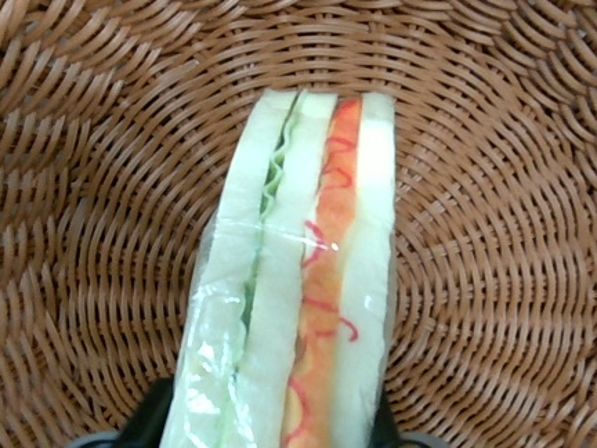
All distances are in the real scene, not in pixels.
Query: Work out how far point (314, 230) is from point (389, 295). Tell me briefly.
Result: Straight line: 2.6 centimeters.
Query: Checking: how far is point (6, 141) from my camera right now? Tell me briefly.
Result: Approximately 18.2 centimeters.
Query: Depth of point (389, 295) from the viewer? Tell me briefly.
Result: Looks like 14.2 centimeters.
